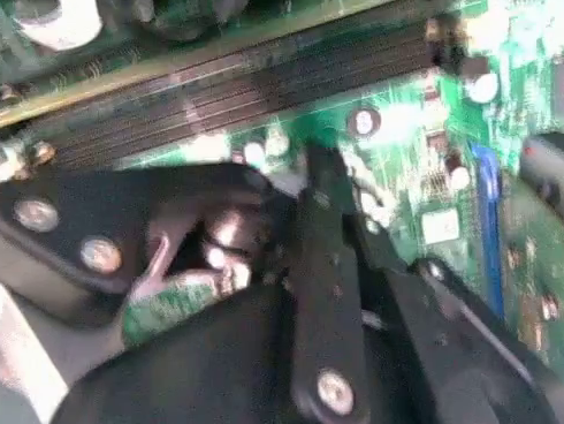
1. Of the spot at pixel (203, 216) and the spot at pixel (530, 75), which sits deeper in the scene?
the spot at pixel (530, 75)
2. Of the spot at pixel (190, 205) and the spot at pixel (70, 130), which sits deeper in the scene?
the spot at pixel (70, 130)
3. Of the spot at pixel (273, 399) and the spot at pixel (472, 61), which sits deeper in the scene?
the spot at pixel (472, 61)
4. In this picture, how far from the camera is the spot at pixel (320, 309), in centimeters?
about 8.1 cm
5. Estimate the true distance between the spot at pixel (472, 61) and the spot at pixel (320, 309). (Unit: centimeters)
about 8.2 cm
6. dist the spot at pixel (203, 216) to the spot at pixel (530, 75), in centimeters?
about 11.1 cm
